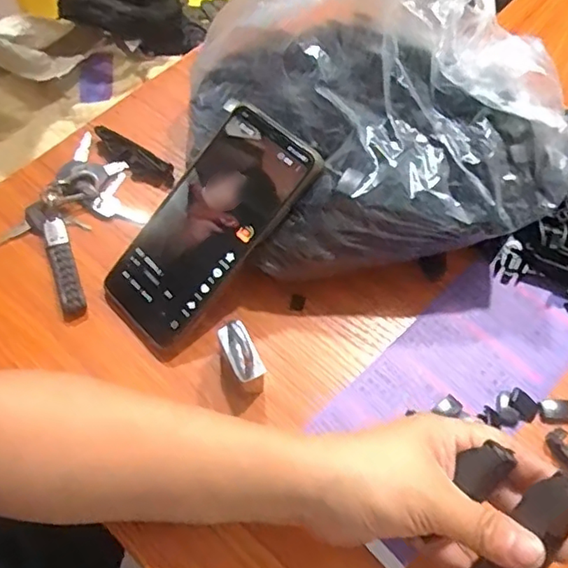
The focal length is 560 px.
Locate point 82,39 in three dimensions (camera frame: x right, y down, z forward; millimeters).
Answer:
(-314, -381, 843)

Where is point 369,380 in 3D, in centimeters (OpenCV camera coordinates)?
(5.7, 6.4, 38.3)

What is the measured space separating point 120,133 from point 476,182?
28.1 centimetres

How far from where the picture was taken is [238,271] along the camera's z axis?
14.67 inches

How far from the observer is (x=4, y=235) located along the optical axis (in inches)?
16.64

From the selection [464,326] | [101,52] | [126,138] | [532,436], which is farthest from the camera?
[101,52]

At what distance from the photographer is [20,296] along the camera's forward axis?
406 millimetres

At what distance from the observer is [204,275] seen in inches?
14.64

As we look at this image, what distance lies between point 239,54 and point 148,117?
0.115 metres

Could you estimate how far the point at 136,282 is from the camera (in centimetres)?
39.1

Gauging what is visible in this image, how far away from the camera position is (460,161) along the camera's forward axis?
37.3 centimetres

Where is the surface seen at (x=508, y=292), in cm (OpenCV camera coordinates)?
(16.4, 0.6, 42.4)

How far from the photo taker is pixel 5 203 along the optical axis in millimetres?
431

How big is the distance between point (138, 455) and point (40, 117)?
0.725 meters

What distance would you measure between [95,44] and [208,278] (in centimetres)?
67.3

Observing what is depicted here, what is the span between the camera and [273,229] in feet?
1.211

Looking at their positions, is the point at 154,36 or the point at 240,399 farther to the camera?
the point at 154,36

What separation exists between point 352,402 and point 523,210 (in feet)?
0.551

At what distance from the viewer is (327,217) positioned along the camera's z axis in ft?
1.201

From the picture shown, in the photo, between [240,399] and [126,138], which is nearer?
[240,399]

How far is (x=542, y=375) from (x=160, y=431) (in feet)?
0.852

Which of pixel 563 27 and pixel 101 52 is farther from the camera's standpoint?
pixel 101 52

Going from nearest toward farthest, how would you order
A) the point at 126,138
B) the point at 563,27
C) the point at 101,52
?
the point at 126,138, the point at 563,27, the point at 101,52
